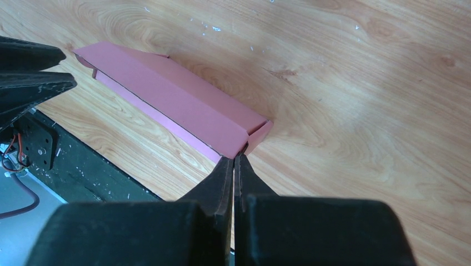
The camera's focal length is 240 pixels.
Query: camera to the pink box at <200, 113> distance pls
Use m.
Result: about 0.153 metres
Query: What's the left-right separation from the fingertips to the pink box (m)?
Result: 0.015 metres left
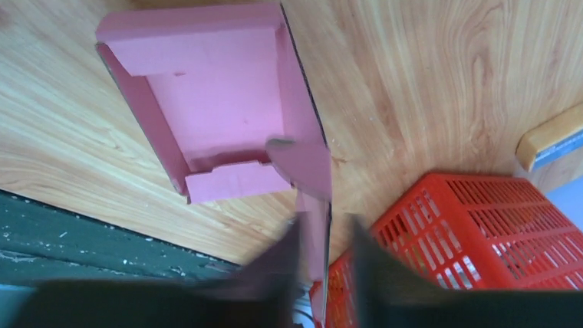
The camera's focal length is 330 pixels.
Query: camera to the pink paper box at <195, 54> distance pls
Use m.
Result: about 0.157 metres
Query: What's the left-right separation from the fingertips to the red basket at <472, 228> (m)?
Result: 0.162 metres right
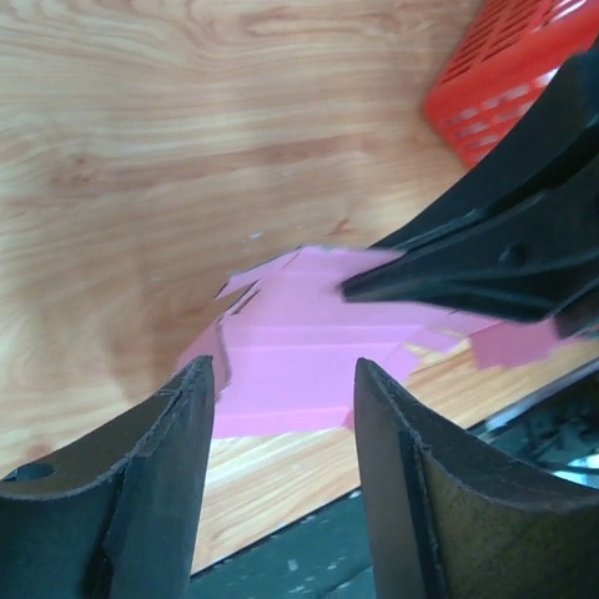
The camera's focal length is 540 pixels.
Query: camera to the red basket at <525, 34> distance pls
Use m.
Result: about 0.364 metres
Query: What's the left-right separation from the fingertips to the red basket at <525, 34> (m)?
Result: 0.162 metres right
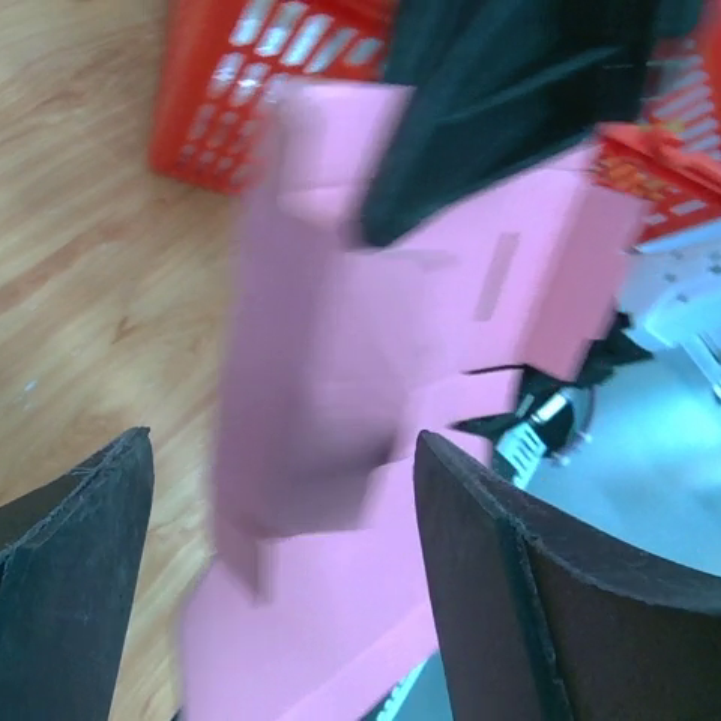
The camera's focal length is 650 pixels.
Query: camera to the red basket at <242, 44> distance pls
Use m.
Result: about 0.353 metres
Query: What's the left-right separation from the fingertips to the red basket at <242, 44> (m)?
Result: 0.025 metres left
